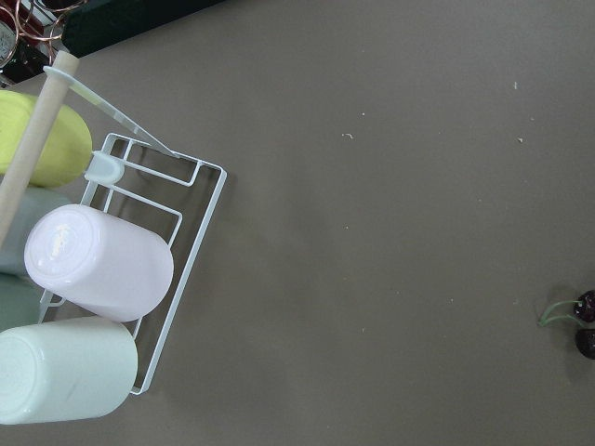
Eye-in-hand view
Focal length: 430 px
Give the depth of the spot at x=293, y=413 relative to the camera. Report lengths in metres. 0.390 metres.
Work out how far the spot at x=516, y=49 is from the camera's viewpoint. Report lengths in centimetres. 42.1 centimetres.
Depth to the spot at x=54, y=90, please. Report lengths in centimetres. 27.7 centimetres.
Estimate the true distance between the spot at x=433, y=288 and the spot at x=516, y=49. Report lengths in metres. 0.248 metres.
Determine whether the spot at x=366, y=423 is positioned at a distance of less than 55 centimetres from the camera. Yes.
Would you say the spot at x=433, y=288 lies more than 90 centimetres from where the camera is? No.
